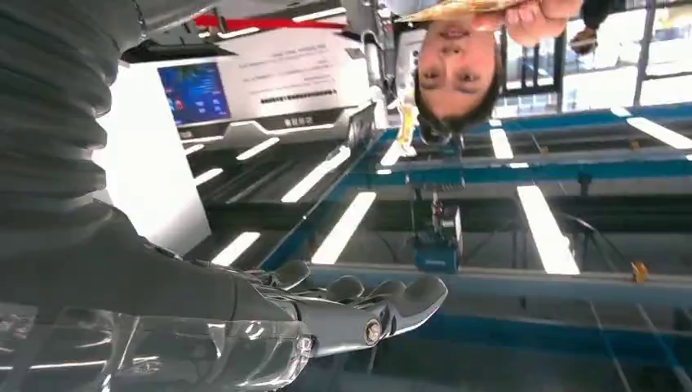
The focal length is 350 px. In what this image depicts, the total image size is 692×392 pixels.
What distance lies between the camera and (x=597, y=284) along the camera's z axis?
1.85 metres

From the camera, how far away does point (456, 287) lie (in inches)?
88.33

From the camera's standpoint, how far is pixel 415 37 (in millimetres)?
1729

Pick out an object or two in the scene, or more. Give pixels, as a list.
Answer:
- card (457, 9)

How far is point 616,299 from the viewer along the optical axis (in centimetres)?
183.8

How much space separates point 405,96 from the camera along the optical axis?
1.89 m
